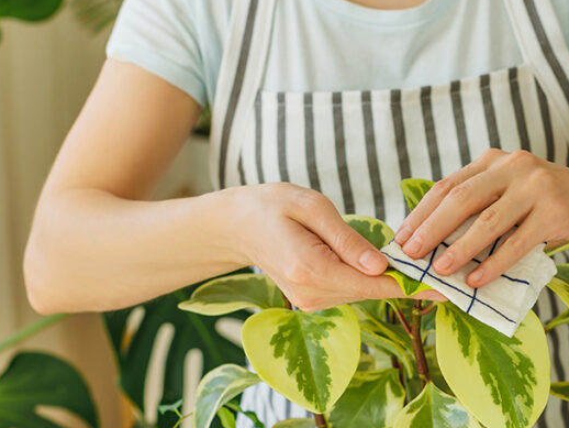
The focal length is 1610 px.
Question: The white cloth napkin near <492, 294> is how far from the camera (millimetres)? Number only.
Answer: 1081

